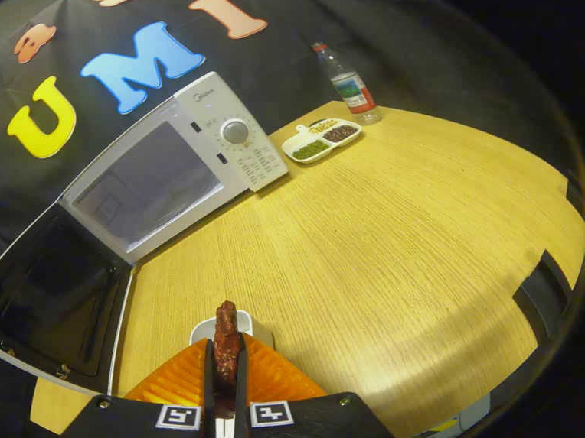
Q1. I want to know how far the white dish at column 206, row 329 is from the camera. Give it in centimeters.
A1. Depth: 19.6 cm.

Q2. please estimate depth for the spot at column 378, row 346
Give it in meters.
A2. Close to 0.167 m.

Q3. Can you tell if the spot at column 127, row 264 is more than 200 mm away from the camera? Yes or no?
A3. yes

